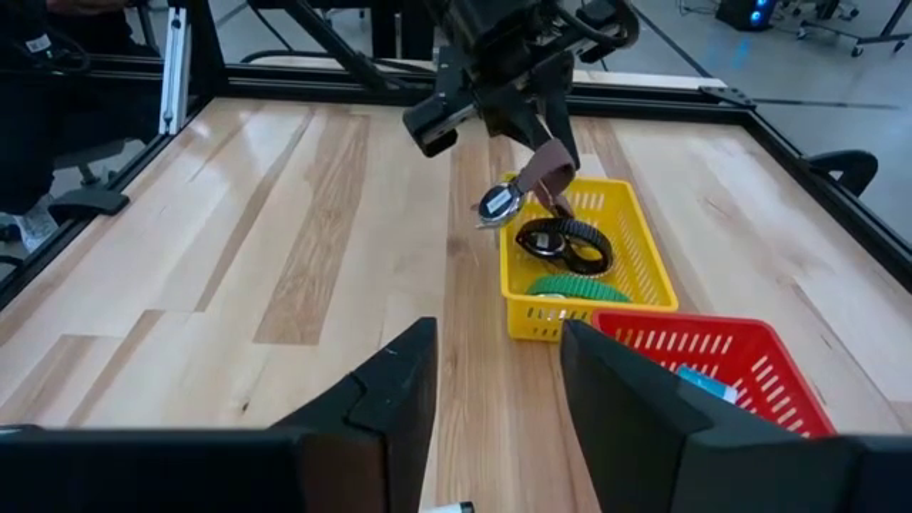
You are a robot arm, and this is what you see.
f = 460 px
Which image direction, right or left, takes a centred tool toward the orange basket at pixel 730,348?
right

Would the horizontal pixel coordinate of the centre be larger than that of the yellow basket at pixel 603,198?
no

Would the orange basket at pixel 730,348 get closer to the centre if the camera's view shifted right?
yes

